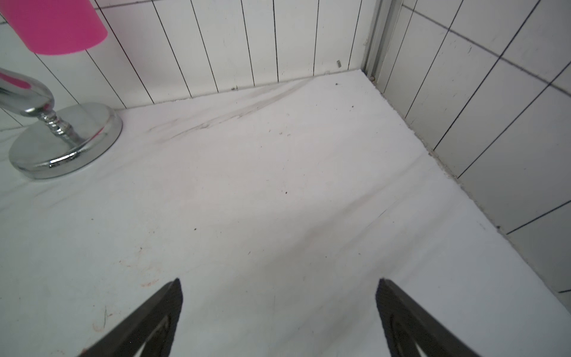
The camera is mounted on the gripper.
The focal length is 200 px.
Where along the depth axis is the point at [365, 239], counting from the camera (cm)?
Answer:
20.5 centimeters
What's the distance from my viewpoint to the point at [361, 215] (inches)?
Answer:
8.7 inches
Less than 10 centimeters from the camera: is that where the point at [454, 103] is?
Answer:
no
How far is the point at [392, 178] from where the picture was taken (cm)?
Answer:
24.8 centimeters
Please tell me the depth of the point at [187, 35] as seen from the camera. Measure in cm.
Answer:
34.7 centimeters
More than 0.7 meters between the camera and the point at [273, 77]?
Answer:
no
